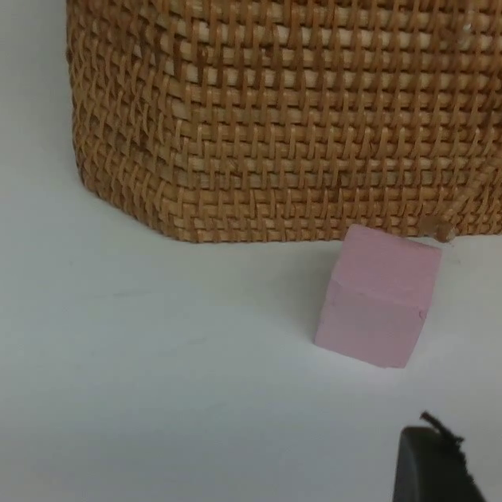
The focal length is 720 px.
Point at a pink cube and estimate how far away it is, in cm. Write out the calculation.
Pixel: (375, 299)
Opposite edges: (359, 359), (396, 237)
Span in pixels = sqrt((396 - 359)**2 + (359 - 237)**2) = 127 px
Physical span ~ 4.7 cm
Distance from the camera = focal length * physical span / span in pixels = 720 * 4.7 / 127 = 26.6 cm
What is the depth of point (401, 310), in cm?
24.4
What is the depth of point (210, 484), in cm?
22.5
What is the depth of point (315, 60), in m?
0.247
